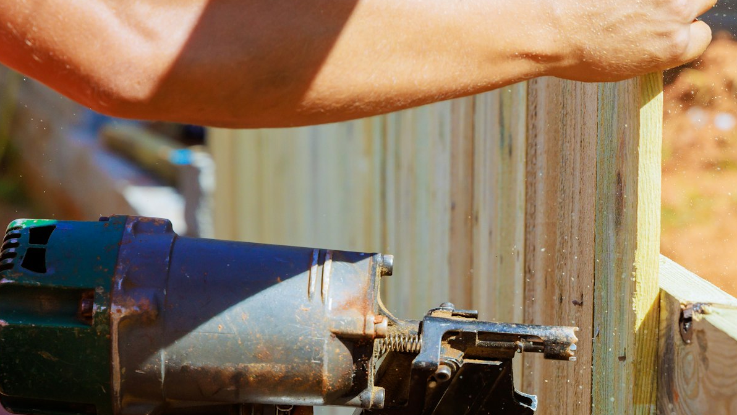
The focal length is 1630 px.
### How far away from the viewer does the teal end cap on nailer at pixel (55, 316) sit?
102.1 centimetres

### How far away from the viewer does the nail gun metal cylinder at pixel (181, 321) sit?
101.5 centimetres

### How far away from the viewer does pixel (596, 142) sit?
109.9 centimetres

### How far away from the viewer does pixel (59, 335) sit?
101.7 centimetres

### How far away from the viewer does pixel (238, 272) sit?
102.7 centimetres

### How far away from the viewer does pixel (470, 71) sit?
95.6 centimetres

